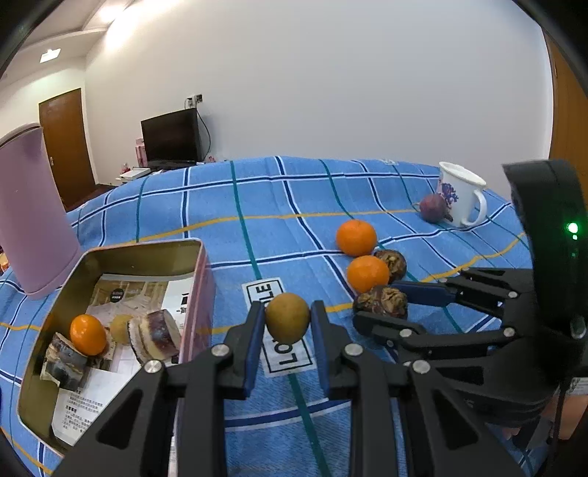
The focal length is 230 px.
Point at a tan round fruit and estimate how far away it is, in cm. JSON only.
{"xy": [286, 312], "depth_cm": 11.4}
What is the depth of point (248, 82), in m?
1.16
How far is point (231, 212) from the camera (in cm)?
29.2
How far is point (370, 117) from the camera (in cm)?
102.1
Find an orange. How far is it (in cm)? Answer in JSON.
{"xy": [356, 237], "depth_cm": 23.4}
